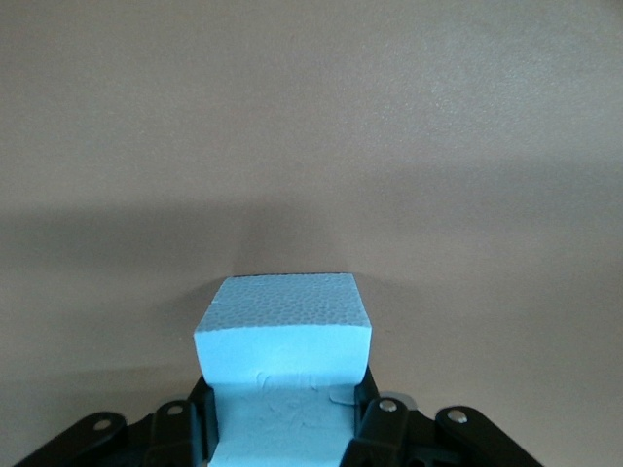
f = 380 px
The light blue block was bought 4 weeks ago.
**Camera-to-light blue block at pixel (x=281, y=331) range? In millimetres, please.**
124 mm

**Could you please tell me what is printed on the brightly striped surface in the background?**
The background surface isn't striped; it is a plain greyish-beige with soft shadows and no visible print.

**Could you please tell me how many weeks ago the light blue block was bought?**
4 weeks ago.

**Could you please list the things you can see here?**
I can see a light blue block, black gripper fingers with metal screws, and a plain greyish surface.

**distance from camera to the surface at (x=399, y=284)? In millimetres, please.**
186 mm

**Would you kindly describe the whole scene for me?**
A light blue block with a textured face sits between two black gripper fingers at the bottom of the view. Behind it is a plain, greyish-beige surface crossed by soft shadows. Nothing else appears to be lying on the surface.

